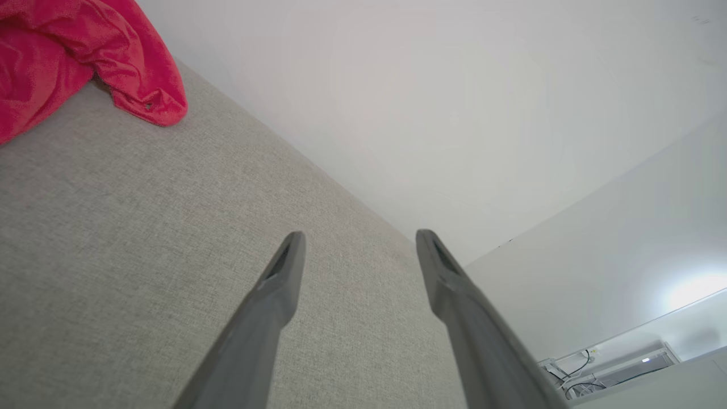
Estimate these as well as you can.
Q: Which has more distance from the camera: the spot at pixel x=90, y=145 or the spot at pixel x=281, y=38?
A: spot at pixel x=281, y=38
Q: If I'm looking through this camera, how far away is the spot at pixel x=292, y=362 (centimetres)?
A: 20.2
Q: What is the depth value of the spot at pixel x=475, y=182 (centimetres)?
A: 67.0
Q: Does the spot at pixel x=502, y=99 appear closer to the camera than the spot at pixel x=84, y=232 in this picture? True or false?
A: False
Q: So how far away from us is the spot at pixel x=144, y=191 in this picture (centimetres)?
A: 20.0
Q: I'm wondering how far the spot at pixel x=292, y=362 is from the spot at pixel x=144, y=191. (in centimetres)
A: 16.6
